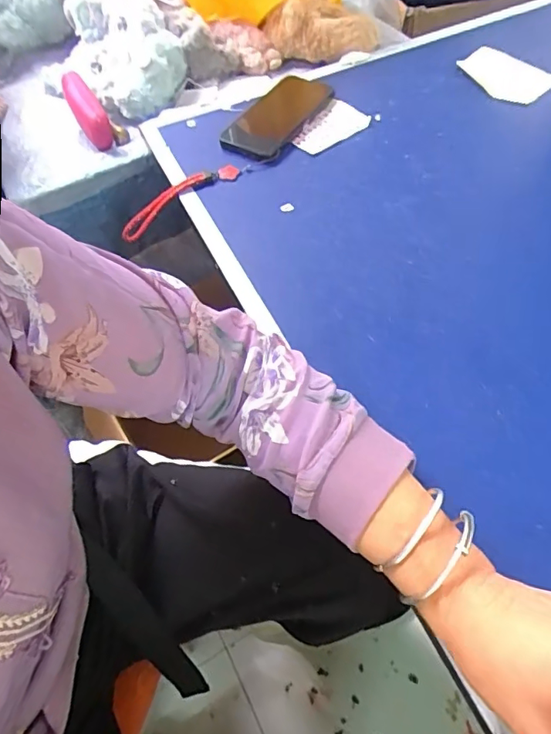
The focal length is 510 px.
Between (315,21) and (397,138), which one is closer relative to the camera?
(397,138)

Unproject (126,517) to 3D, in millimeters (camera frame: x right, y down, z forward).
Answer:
(-139, 140, 471)

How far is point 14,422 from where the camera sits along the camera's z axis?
0.876ft

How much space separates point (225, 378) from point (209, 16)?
0.625m

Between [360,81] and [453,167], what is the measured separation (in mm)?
192

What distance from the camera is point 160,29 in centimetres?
67.9

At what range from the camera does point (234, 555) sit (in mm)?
444

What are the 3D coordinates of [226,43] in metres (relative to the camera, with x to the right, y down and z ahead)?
(-0.070, -0.459, 0.718)

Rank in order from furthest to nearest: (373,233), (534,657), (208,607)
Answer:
(373,233) > (208,607) > (534,657)

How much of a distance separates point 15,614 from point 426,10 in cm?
147.8

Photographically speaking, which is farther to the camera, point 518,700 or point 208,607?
point 208,607

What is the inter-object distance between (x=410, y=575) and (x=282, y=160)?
0.472 m

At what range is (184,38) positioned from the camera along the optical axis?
684 mm

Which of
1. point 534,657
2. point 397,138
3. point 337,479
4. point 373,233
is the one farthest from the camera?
point 397,138

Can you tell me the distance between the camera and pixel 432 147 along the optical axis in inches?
23.96

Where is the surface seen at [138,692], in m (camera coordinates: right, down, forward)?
(-0.151, 0.358, 0.556)

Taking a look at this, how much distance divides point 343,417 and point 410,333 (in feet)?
0.495

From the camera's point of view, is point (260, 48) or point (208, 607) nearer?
point (208, 607)

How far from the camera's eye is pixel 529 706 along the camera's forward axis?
0.254 metres

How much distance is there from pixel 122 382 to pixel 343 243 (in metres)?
0.303

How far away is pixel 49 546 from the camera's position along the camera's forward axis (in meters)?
0.314

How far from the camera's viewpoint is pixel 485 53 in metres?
0.687

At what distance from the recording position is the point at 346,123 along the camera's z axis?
633 mm
